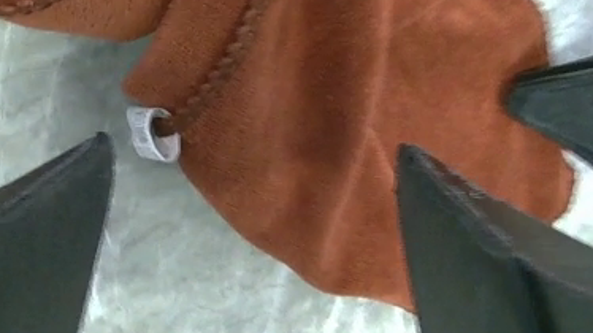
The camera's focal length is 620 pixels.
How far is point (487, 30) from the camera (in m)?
0.251
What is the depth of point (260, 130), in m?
0.189
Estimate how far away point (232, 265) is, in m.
0.225
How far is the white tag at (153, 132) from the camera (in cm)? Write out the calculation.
True size ≈ 1.5 cm
Edge pixels: (153, 108), (153, 159)
Apparent size = 159 − 108 = 51 px
Distance = focal length × true size ÷ apparent size = 620 × 1.5 ÷ 51 = 18.2 cm
